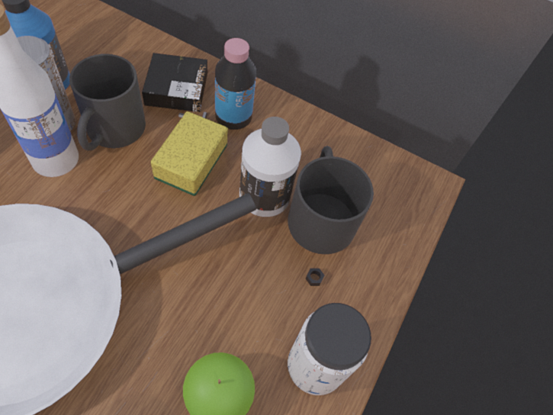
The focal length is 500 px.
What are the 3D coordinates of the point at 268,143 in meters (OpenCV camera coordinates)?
(-0.008, -0.071, 0.548)

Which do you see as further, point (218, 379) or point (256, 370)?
point (256, 370)

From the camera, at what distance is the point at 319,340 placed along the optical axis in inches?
17.54

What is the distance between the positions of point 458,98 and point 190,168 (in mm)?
514

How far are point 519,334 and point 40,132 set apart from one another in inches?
49.84

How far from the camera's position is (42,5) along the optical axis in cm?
80.3

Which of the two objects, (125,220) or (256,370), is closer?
(256,370)

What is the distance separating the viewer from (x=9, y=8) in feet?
1.971

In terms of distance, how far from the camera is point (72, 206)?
0.626 meters

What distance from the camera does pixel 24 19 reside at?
0.615 meters

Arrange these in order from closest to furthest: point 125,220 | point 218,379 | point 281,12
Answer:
point 218,379 → point 125,220 → point 281,12

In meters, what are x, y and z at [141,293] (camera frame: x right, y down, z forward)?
(-0.157, 0.100, 0.579)

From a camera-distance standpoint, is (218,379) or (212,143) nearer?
(218,379)

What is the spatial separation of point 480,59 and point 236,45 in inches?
16.52

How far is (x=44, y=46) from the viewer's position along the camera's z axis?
1.895ft

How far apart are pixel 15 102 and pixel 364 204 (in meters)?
0.406

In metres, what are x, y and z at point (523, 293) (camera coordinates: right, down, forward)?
(0.685, 0.238, 1.398)

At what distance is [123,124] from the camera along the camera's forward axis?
64.5 centimetres

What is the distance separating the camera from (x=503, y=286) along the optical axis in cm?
140.3

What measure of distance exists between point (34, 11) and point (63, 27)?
0.165 metres

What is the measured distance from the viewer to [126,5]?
1.136 meters

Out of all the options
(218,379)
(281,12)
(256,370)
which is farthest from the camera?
(281,12)

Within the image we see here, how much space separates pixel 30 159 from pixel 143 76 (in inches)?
8.50
